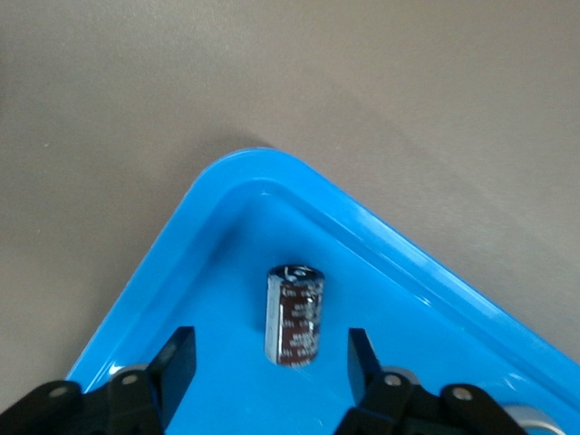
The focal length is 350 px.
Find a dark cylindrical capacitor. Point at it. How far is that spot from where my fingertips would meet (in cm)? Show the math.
Where the fingertips would meet: pixel (270, 354), depth ≈ 16.4 cm
Dark cylindrical capacitor: pixel (295, 314), depth ≈ 17.3 cm
Ahead = object depth - fingertip depth = 17.3 - 16.4 = 0.9 cm
Right of the fingertips ≈ 1.2 cm
Down from the fingertips ≈ -1.7 cm
Total distance = √(ahead² + right² + down²) = √(0.9² + 1.2² + (-1.7)²) = 2.3 cm
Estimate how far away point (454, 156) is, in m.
0.184
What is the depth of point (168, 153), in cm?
18.8
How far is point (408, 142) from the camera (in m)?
0.184
